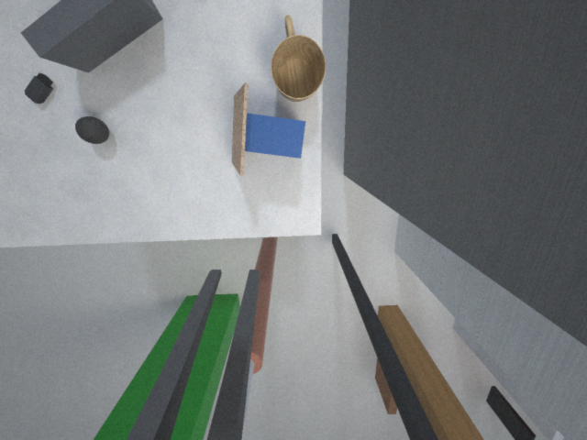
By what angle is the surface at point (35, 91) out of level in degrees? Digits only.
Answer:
0
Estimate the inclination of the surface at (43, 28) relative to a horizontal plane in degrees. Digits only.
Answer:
0
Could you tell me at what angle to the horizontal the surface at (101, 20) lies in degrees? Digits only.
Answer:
90
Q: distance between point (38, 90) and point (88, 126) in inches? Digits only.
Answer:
4.5
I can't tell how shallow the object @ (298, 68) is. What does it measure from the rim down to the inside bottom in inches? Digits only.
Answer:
3.1
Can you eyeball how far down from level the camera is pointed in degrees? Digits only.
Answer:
70
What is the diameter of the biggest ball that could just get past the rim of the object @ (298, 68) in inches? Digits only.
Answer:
3.2
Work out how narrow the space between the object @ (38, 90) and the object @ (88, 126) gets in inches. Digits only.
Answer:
2.9
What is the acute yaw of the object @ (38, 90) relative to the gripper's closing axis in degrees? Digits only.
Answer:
41
